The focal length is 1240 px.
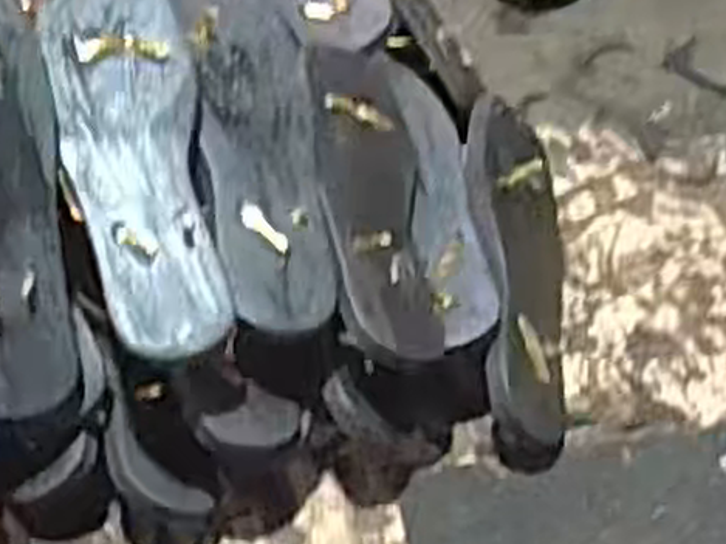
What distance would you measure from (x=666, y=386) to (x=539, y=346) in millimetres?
87

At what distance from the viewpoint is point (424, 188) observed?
0.751 meters

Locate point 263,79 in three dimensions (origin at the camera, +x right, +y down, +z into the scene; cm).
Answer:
(-5.7, -10.9, 71.1)

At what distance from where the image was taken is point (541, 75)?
92.4 cm

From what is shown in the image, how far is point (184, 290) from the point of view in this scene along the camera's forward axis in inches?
24.25

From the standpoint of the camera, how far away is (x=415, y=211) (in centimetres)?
73.7

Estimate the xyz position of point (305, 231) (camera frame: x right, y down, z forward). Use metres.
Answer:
(-0.031, -0.021, 0.663)

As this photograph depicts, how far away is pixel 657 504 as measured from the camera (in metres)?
0.700

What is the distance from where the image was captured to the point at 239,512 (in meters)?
0.685

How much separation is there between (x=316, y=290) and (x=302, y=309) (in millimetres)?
14

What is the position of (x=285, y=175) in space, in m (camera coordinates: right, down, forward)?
(-0.043, -0.052, 0.680)

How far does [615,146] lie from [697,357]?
0.600ft

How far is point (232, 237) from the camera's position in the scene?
644 millimetres

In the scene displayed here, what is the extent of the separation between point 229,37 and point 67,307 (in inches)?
7.55

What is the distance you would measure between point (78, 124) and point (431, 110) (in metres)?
0.242

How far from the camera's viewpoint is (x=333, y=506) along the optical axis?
695 millimetres

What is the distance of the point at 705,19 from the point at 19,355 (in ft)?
1.948

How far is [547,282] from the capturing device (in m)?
0.791
